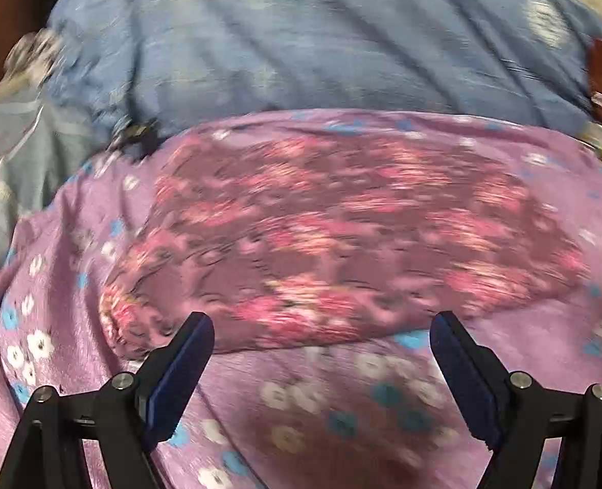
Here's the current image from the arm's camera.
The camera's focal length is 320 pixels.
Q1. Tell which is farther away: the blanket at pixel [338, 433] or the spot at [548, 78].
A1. The spot at [548, 78].

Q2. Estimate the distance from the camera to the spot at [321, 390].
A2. 17.6 cm.

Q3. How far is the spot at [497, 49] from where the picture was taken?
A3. 40.7 cm.

